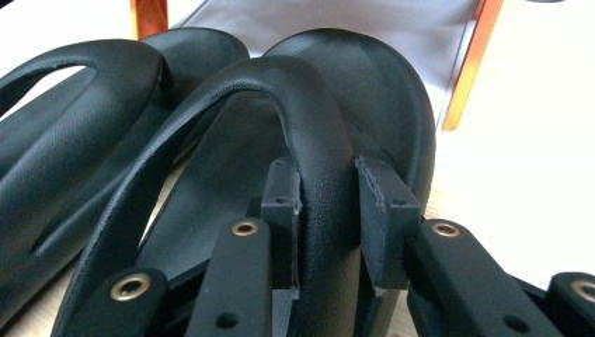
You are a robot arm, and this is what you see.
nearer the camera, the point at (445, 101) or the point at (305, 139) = The point at (305, 139)
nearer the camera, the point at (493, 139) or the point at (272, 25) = The point at (493, 139)
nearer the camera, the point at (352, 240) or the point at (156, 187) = The point at (352, 240)
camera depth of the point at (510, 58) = 20.2 cm
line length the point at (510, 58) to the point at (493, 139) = 7.4 cm
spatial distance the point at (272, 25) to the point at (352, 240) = 21.0 cm
